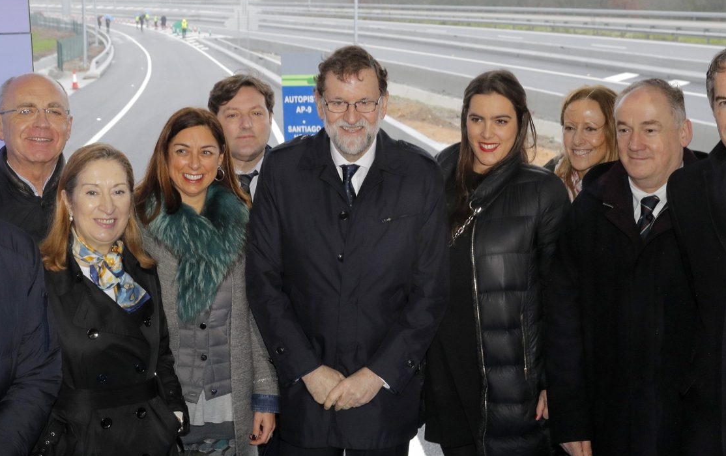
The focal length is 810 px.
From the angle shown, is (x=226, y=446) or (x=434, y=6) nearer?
(x=226, y=446)

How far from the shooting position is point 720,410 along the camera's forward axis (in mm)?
2235

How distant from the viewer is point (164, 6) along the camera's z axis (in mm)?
7645

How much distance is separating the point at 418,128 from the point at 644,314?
892 cm

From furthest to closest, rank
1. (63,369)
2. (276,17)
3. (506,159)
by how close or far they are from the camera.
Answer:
(276,17), (506,159), (63,369)

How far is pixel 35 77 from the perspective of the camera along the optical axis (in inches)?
131

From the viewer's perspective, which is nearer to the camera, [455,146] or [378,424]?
[378,424]

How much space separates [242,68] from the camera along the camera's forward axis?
4.00 metres

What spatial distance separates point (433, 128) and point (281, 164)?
28.5 feet

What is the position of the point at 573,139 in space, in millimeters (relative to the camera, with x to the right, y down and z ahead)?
(934, -395, 3617)

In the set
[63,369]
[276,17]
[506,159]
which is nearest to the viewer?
[63,369]

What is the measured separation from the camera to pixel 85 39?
24.5 feet

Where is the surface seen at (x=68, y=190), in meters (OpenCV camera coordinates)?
(-0.90, -0.12, 2.49)

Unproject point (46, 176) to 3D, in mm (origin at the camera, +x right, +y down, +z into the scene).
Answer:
(-1251, -205, 3202)

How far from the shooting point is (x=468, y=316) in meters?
2.77

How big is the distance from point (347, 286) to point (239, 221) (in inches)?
20.3

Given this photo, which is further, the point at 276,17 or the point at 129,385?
the point at 276,17

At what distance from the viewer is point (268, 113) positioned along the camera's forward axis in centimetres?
369

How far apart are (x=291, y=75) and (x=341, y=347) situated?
5.54 meters

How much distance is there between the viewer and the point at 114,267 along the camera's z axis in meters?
2.48

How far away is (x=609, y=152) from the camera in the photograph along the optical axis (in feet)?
11.7

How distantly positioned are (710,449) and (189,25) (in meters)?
7.60

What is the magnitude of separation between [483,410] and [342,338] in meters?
0.55
